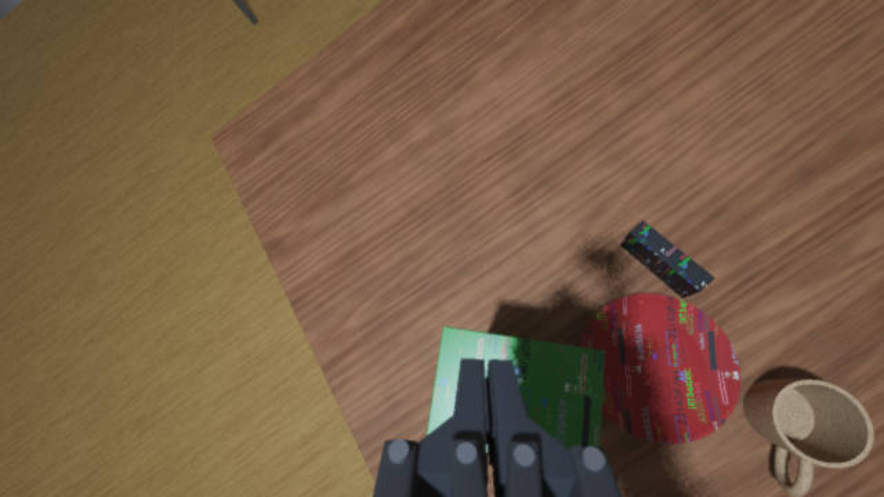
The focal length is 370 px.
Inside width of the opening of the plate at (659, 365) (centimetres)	15.5
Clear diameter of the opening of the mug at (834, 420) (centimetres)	6.4
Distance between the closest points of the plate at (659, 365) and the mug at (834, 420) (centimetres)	0.9
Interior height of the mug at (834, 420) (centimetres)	6.0
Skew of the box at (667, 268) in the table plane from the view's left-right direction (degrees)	50
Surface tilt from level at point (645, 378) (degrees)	0
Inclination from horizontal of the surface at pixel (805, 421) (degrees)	1
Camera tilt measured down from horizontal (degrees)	69
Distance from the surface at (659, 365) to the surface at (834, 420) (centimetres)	14.7
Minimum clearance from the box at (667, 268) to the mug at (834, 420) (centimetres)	10.4
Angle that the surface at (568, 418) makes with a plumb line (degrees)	90
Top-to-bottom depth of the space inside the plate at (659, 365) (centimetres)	1.0
